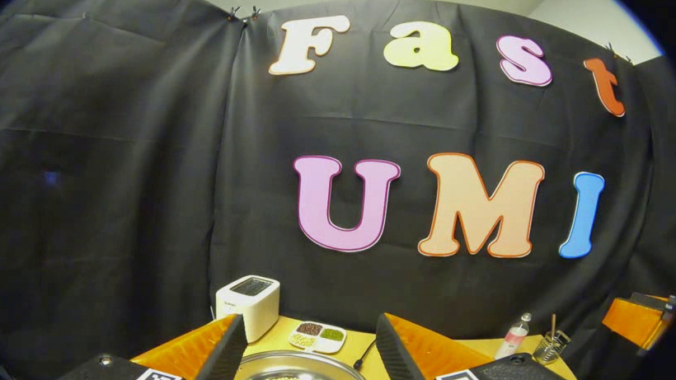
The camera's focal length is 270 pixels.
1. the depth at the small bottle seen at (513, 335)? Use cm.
48.5 centimeters
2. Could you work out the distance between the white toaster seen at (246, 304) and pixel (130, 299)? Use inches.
15.5 inches
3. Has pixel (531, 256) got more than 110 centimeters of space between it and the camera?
no
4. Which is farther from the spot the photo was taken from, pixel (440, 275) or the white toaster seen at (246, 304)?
pixel (440, 275)
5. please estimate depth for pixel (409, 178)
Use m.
0.702 meters
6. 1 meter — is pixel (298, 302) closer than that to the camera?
yes
